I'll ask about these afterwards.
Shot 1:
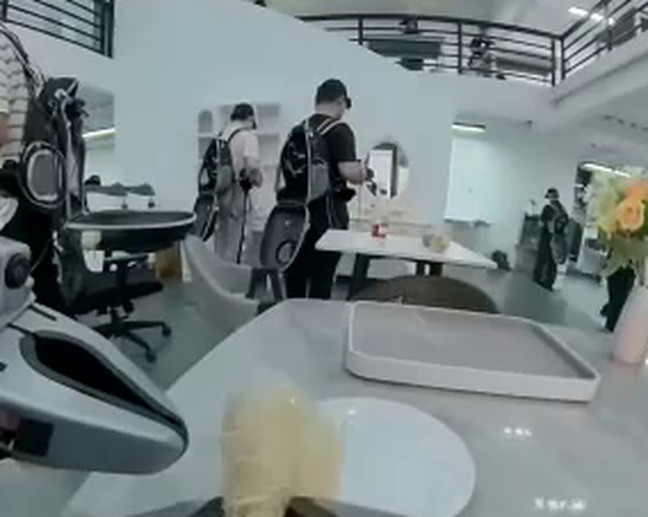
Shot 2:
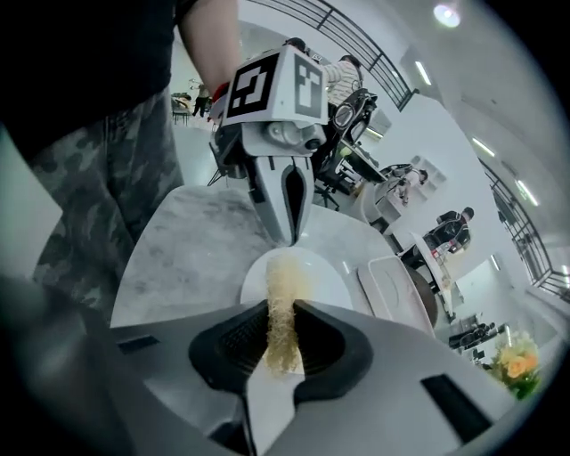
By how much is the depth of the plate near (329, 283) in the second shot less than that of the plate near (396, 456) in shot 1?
0.06 m
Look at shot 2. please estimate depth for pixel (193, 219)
about 0.16 m
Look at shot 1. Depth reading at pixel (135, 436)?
about 0.11 m
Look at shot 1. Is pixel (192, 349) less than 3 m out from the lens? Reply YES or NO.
YES
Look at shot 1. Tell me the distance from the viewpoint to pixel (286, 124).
about 3.48 m
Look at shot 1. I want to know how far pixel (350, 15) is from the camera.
about 4.55 m
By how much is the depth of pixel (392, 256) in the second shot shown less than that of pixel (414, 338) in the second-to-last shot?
0.18 m
